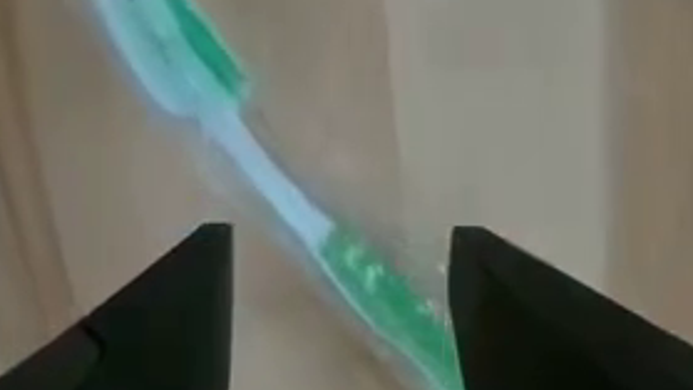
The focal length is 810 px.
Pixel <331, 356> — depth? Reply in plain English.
Maybe 0.178m.
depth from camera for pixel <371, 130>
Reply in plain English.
0.159m from the camera.
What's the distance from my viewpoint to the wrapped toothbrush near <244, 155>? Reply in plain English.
Maybe 0.155m.
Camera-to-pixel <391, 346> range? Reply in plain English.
Maybe 0.180m.
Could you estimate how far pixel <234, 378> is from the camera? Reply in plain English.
Roughly 0.174m from the viewpoint.
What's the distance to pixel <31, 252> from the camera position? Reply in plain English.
Looks like 0.153m.
